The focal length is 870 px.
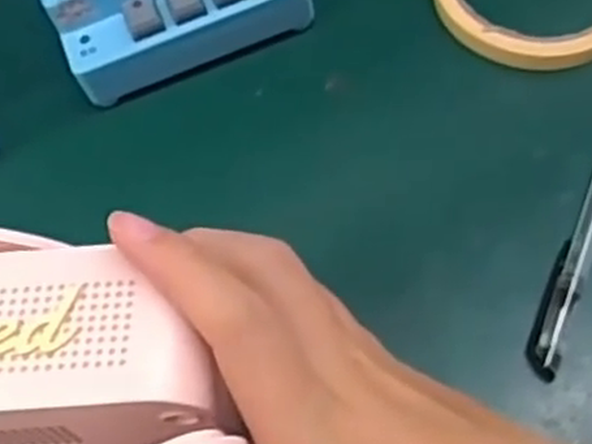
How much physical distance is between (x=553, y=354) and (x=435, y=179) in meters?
0.08

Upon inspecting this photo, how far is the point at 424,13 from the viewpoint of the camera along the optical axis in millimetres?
370

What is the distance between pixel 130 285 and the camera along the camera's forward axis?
226 mm

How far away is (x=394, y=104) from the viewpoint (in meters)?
0.35

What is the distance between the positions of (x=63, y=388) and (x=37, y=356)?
0.034ft

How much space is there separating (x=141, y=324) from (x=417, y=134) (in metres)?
0.17

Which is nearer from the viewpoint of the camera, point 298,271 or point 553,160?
point 298,271

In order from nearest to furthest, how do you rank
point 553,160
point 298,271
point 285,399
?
point 285,399
point 298,271
point 553,160

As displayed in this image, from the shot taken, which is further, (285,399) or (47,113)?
(47,113)

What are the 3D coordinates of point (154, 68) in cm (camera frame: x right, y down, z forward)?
(-5.8, -6.4, 36.0)

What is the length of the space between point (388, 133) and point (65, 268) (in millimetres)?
160

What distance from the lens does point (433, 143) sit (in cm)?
34.4

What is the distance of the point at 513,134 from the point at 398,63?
0.06 m

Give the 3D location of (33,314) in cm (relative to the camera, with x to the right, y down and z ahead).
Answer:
(-6.5, 2.2, 22.5)

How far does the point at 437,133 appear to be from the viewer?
13.62 inches

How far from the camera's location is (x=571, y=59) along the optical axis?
34.1 centimetres

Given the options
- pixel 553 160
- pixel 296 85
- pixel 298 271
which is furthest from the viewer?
pixel 296 85

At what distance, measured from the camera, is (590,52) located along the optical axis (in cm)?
34.2

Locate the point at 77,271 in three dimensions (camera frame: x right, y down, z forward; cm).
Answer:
(-5.6, 1.2, 23.0)

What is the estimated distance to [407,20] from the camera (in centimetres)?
36.8

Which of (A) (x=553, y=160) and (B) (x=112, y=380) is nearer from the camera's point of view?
(B) (x=112, y=380)

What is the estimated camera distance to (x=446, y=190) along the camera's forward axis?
336 mm

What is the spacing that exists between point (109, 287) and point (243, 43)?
167mm
